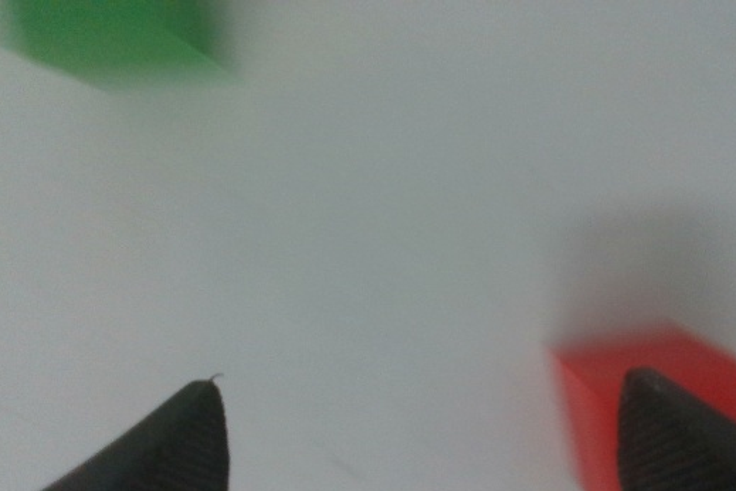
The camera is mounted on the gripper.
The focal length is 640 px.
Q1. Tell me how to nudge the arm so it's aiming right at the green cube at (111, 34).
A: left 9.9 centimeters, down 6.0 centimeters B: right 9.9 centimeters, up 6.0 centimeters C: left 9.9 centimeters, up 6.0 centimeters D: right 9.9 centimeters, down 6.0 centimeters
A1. C

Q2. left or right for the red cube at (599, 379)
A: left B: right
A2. B

